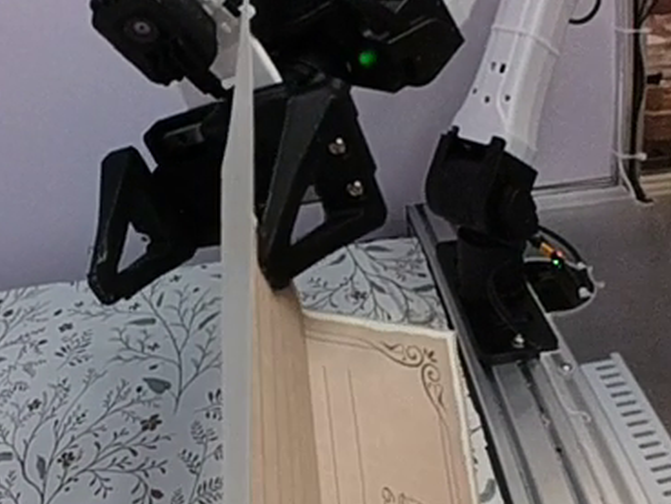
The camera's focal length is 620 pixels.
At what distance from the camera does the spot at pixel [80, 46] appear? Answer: approx. 63.9 cm
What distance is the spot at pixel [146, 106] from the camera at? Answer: approx. 67.9 cm
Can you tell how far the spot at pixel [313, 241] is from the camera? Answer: approx. 24.0 cm
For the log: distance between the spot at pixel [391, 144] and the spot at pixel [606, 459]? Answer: approx. 45.9 cm
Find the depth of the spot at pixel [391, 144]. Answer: approx. 73.8 cm
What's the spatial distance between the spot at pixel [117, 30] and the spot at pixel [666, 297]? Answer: approx. 52.2 cm
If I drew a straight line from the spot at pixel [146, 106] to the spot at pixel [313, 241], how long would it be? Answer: approx. 51.3 cm
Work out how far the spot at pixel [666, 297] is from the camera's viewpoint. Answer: approx. 53.5 cm
